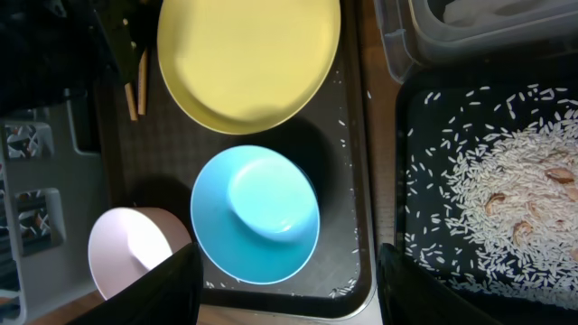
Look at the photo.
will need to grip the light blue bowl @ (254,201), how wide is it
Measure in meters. 0.120
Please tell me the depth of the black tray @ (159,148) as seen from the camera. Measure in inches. 13.0
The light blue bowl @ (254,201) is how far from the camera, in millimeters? 294
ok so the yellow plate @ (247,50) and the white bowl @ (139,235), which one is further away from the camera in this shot white bowl
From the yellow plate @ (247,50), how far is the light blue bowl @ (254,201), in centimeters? 14.7
